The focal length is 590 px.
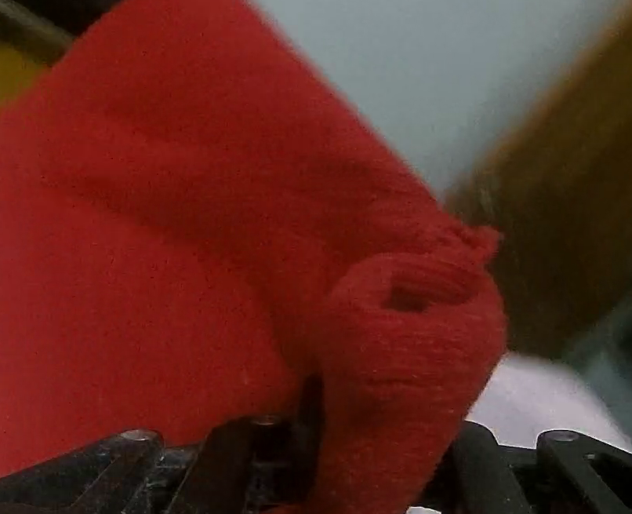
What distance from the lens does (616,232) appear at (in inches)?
68.47

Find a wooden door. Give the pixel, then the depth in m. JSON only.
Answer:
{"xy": [623, 183], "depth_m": 1.604}

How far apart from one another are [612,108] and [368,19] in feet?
2.366

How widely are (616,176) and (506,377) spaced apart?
3.430 feet

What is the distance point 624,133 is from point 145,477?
5.569 ft

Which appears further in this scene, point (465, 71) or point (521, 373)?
point (465, 71)

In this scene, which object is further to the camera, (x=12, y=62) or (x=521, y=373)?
(x=521, y=373)

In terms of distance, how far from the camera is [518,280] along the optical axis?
1692 millimetres

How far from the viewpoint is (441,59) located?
1.317 m

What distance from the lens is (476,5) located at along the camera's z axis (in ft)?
4.107

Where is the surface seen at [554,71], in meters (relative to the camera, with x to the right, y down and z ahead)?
(0.584, -0.458, 1.316)

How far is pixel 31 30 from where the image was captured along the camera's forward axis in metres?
0.727

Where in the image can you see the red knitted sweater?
[161,214]

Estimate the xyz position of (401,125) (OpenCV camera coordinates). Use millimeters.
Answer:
(204, -317, 1392)

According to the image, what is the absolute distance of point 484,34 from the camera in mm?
1307

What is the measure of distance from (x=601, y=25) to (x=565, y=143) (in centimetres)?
33.2

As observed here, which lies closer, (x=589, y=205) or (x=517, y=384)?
(x=517, y=384)

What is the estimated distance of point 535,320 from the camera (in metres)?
1.876

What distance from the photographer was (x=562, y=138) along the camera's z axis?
1.410 m
